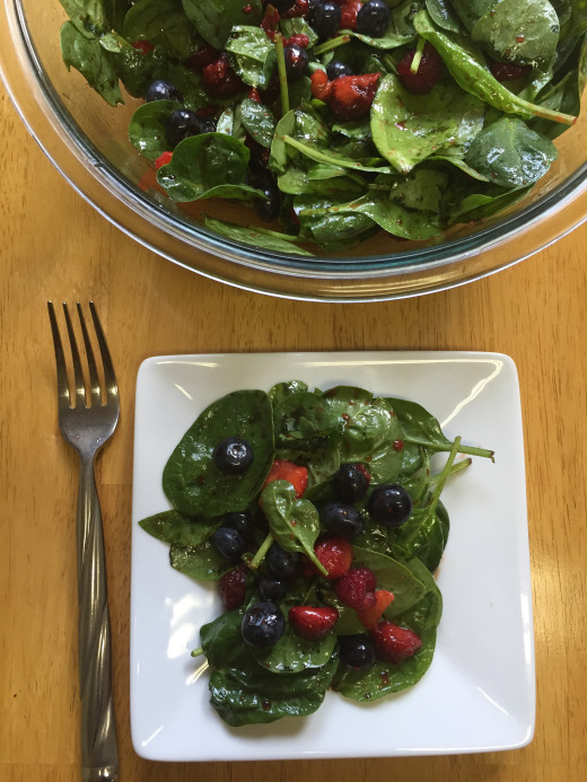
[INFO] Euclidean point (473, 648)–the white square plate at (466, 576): 2.9 cm.
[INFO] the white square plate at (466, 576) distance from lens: 44.4 cm.
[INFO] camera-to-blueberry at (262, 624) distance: 40.5 cm.
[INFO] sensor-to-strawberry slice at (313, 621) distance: 40.9 cm.
